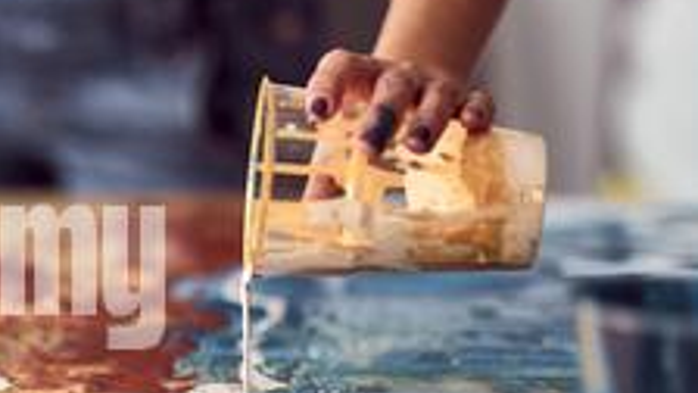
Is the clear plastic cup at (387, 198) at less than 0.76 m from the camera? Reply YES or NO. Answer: NO.
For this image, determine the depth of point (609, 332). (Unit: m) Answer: 0.962 m.
